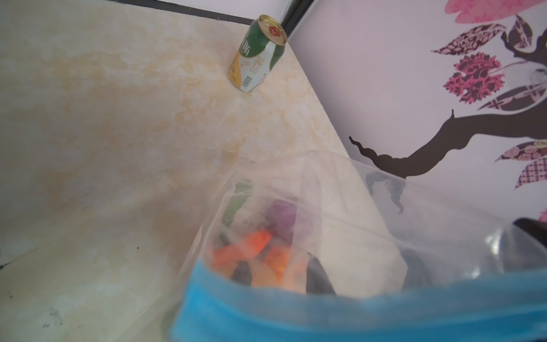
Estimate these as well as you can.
Prompt: How far do the arm's fingertips sit from the can in inches?
Response: 11.9 inches

